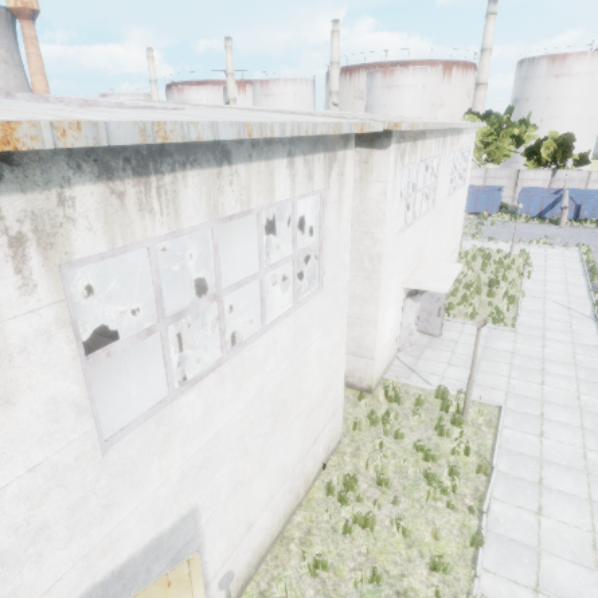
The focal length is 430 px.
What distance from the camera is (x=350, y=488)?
10.2m

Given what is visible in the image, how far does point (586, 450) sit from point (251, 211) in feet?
36.9

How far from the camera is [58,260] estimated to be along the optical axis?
361cm

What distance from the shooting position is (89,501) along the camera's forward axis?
429 cm

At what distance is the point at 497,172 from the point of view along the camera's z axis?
4701cm

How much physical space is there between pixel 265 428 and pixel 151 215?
458 centimetres

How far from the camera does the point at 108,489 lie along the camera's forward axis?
450 cm

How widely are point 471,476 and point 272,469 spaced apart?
5.57 metres

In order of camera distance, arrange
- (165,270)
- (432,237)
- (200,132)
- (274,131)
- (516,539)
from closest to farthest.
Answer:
1. (200,132)
2. (274,131)
3. (516,539)
4. (165,270)
5. (432,237)

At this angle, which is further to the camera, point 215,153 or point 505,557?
point 505,557

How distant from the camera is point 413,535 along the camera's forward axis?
30.0 ft

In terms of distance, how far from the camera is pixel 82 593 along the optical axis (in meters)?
4.39

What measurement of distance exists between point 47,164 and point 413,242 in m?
13.7

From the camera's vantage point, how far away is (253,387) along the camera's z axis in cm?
698

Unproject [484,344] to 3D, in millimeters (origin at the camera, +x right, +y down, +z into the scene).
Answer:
(7328, 1836, 17390)

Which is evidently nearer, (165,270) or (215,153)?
(215,153)

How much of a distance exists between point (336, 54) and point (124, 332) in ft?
260

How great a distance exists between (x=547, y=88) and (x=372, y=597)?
7824cm

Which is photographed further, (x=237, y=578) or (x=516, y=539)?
(x=516, y=539)

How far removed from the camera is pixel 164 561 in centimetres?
559

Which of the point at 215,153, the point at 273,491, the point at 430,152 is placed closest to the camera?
the point at 215,153

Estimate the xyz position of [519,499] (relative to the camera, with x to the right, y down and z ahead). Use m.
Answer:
(5.11, 4.67, 10.11)

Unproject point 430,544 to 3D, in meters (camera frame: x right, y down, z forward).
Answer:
(2.73, 5.14, 8.94)
